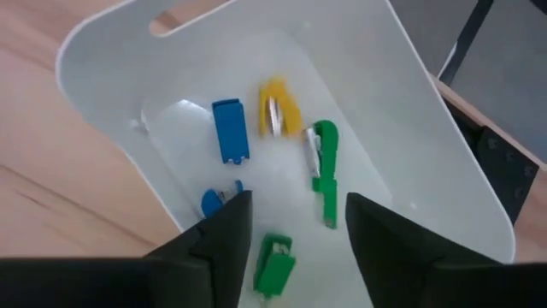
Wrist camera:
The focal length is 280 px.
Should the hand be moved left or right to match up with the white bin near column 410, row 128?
right
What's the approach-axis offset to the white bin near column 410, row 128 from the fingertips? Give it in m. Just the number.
0.055
